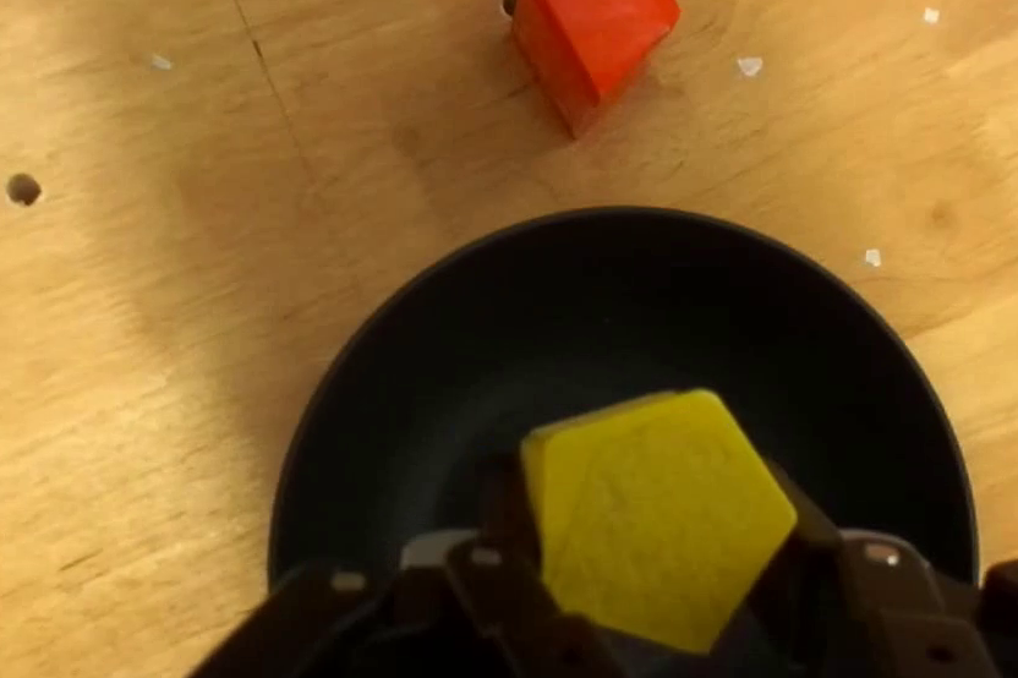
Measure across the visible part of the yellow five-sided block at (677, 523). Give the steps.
Actual span ≈ 4.0 cm
Edge pixels: (541, 548), (791, 503)
Span in pixels = sqrt((791 - 541)^2 + (548 - 503)^2) = 254 px
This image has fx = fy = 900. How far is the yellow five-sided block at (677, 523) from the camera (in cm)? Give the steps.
Depth = focal length * actual span / span in pixels = 900 * 4.0 / 254 = 14.2 cm
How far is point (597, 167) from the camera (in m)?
0.279
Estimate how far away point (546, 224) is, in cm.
20.6
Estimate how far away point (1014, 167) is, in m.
0.289
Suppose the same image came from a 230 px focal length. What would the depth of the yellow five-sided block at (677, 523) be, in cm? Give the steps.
Depth = focal length * actual span / span in pixels = 230 * 4.0 / 254 = 3.6 cm
